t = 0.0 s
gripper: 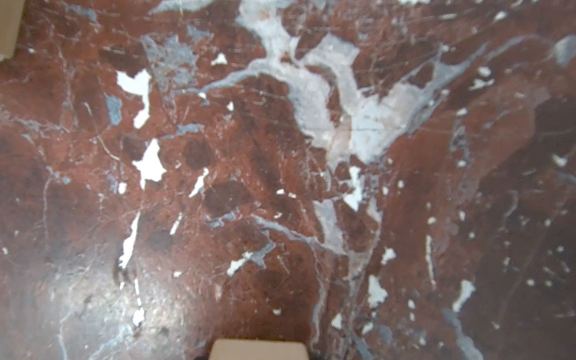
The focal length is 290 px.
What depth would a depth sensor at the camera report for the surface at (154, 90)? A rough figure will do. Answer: The depth is 9 cm.
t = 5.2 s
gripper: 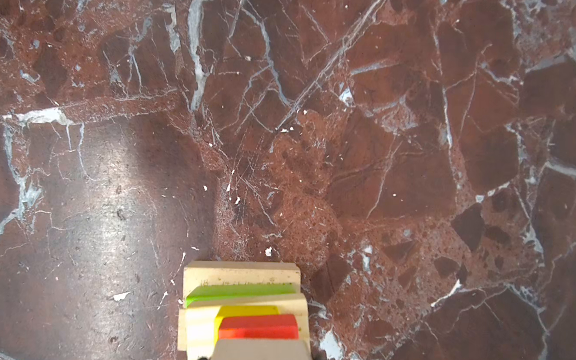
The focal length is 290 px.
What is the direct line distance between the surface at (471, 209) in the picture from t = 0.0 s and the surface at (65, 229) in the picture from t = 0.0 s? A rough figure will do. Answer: roughly 13 cm
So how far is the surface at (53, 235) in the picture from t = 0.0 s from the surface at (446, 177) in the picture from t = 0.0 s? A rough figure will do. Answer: Roughly 13 cm.
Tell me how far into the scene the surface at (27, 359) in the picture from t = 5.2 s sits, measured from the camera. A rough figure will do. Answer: 19 cm from the camera.
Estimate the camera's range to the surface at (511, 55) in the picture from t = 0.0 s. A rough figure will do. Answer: That's 10 cm.
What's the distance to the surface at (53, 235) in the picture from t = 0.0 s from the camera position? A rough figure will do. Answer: Looks like 9 cm.
